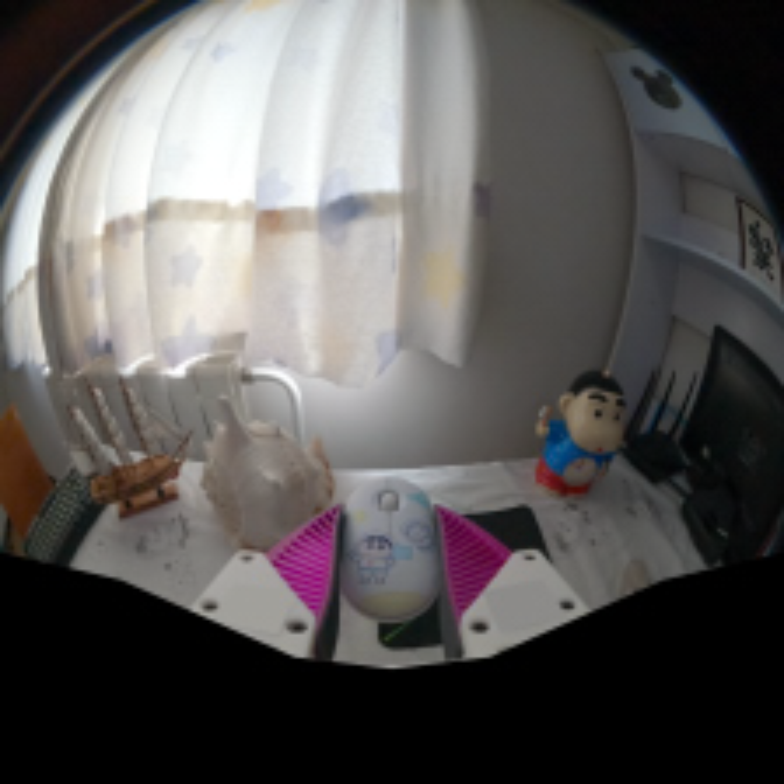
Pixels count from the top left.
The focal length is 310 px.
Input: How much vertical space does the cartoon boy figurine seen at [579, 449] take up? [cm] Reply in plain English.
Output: The cartoon boy figurine seen at [579, 449] stands 21.4 cm high.
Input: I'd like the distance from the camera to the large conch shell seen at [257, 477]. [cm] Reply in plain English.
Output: Along the camera's viewing axis, the large conch shell seen at [257, 477] is 30.8 cm out.
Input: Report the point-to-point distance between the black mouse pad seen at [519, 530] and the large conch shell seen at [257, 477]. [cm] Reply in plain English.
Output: The large conch shell seen at [257, 477] lies at a distance from the black mouse pad seen at [519, 530] of about 37.9 cm.
